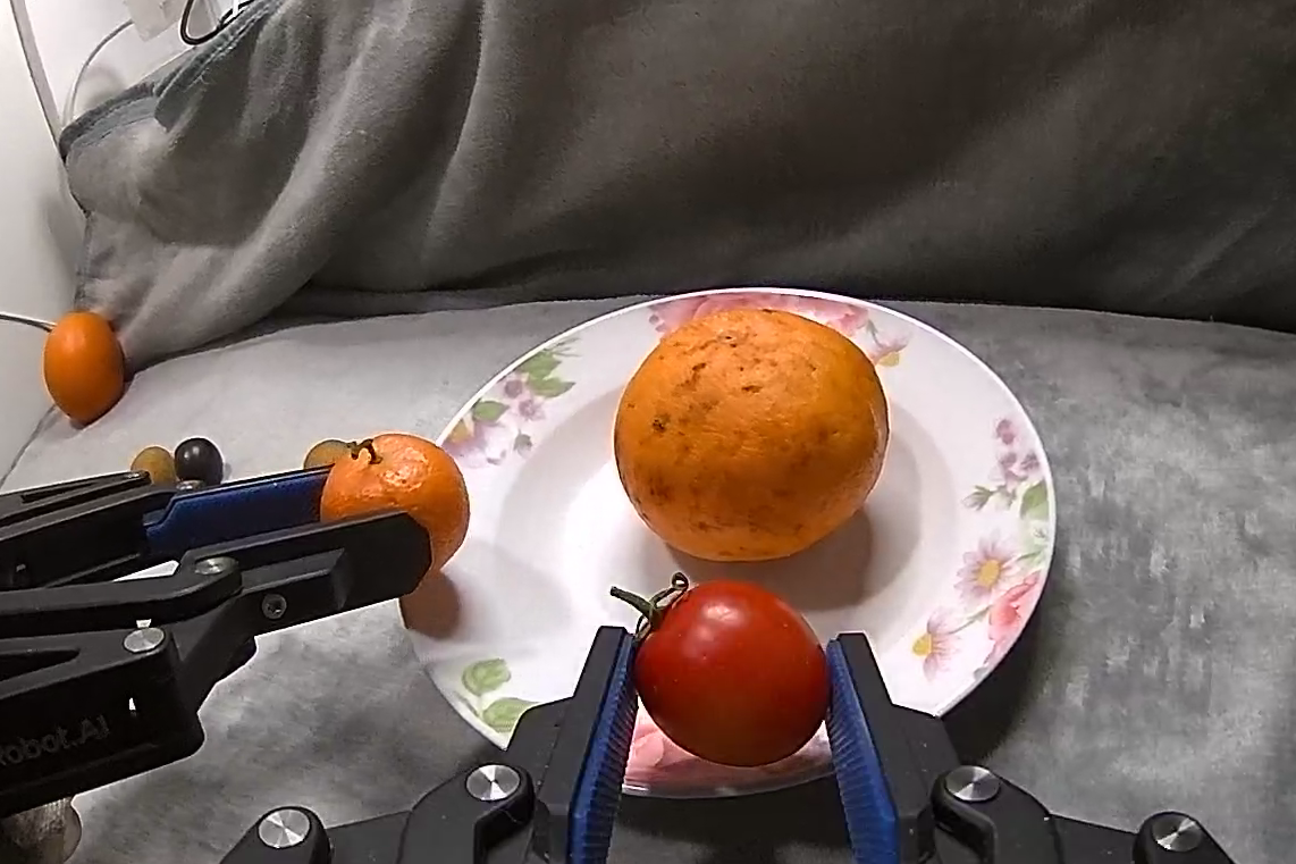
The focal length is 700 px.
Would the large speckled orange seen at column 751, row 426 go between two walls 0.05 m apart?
no
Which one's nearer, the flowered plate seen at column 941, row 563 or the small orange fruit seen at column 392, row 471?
the small orange fruit
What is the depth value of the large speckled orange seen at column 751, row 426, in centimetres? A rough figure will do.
about 15 cm
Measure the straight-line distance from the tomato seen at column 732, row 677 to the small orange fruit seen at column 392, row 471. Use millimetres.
about 91 mm
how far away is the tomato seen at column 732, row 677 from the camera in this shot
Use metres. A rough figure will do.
about 0.10 m
